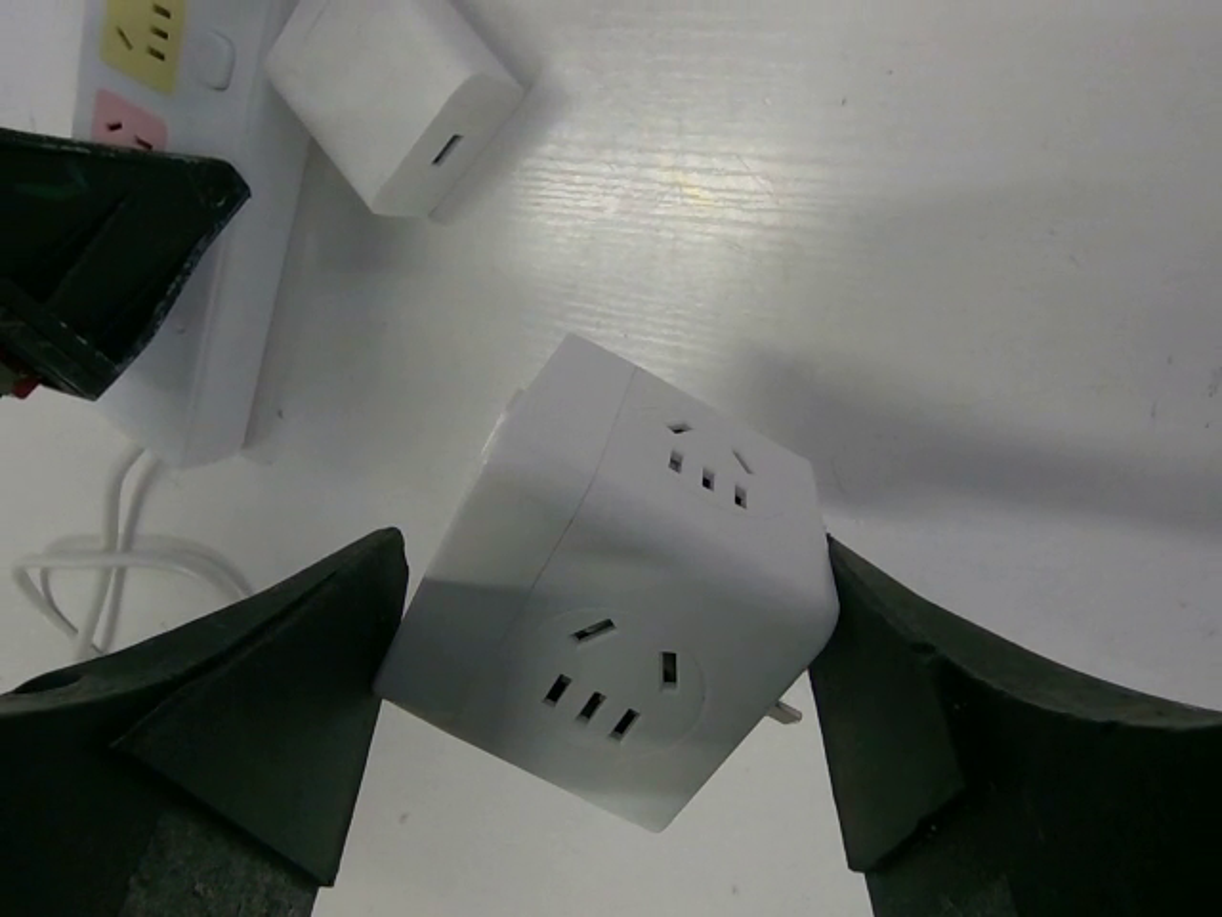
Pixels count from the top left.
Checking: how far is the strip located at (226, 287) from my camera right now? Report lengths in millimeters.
259 mm
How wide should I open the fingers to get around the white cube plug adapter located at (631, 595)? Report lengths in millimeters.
59 mm
